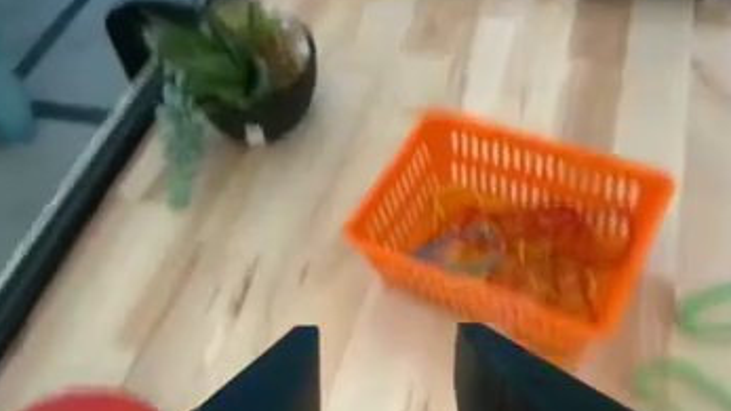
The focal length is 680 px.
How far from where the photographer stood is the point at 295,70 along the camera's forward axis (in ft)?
1.610

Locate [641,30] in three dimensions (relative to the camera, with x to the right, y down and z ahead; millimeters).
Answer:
(214, -135, 546)

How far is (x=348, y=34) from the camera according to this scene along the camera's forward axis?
606mm

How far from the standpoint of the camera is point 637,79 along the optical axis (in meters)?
0.514

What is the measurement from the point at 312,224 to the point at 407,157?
0.289ft

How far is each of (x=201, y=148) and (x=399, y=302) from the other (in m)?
0.219

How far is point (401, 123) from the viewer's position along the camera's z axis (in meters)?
0.525

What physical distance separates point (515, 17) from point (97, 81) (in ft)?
5.827

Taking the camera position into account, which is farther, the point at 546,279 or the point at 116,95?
the point at 116,95

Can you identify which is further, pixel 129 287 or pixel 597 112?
pixel 597 112

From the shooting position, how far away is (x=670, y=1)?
0.563 metres

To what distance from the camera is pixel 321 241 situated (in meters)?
0.464

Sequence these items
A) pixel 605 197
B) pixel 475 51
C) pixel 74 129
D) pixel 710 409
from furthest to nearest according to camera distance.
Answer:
pixel 74 129 → pixel 475 51 → pixel 605 197 → pixel 710 409

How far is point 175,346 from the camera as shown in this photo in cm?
42.7

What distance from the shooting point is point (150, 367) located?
0.419 meters

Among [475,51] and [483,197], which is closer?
[483,197]

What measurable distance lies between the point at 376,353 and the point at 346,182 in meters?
0.140

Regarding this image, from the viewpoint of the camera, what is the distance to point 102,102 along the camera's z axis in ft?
6.535

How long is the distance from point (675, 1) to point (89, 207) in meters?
0.488

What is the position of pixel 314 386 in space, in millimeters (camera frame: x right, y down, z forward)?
(-7, 24, 88)

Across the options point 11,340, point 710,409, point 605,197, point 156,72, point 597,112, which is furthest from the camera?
point 156,72

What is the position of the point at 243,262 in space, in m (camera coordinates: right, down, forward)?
(-0.084, 0.039, 0.462)

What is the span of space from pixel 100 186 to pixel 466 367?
18.77 inches
